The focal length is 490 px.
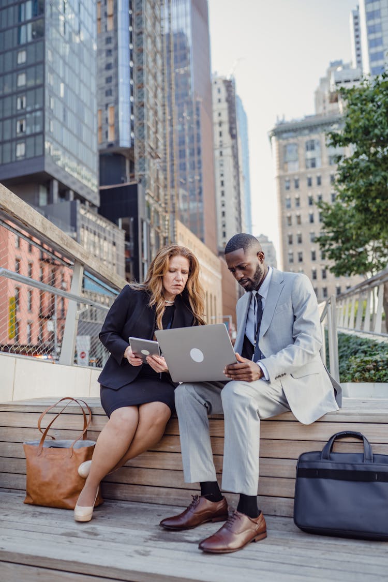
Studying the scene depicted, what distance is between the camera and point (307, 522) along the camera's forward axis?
2.24 metres

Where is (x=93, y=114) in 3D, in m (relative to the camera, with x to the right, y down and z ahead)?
(-11.46, -20.26, 56.12)

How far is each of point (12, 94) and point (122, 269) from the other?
20742mm

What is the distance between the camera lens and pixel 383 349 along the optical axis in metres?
7.02

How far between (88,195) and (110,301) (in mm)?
46769

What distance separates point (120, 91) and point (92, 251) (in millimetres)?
28809

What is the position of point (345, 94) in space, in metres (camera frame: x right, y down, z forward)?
(3.40, -4.41, 11.02)

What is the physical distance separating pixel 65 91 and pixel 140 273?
2097 cm

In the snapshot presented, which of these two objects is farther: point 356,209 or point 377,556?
point 356,209

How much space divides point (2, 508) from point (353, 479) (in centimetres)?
191

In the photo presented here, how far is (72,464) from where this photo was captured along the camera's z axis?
9.07ft

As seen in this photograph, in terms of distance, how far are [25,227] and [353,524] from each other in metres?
2.97

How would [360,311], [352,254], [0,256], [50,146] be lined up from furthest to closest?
1. [50,146]
2. [352,254]
3. [360,311]
4. [0,256]

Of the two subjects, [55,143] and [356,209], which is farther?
[55,143]

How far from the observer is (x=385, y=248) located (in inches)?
661

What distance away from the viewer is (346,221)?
1775 cm

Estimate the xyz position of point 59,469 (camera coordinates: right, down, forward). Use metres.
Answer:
(-0.76, 1.01, 2.78)

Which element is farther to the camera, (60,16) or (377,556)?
(60,16)

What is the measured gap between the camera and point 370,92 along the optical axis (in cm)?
1005

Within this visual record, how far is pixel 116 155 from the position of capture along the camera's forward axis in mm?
66875

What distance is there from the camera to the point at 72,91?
51469 millimetres

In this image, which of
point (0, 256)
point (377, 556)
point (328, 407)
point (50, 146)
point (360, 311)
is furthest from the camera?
point (50, 146)

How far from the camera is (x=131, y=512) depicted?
270 cm
